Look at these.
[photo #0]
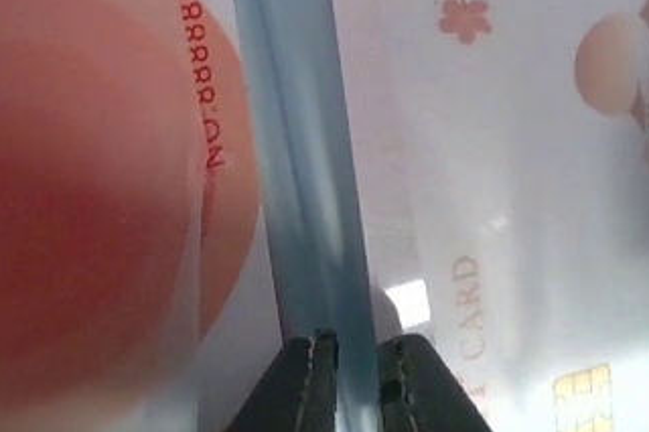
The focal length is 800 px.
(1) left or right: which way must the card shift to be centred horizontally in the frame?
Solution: Left.
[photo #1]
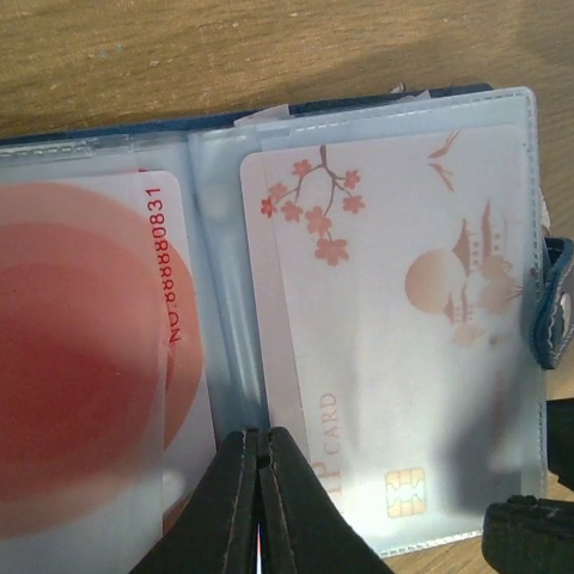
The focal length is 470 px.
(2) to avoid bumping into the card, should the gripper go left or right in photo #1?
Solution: Left.
